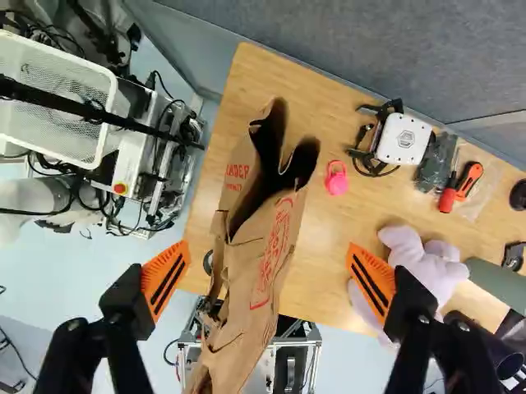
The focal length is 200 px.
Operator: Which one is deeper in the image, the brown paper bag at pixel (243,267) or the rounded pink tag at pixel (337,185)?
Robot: The rounded pink tag.
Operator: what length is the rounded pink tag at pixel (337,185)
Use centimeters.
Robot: I'd guess 8.4 cm.
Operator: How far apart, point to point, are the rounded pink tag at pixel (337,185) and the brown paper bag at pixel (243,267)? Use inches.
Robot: Approximately 13.5 in.
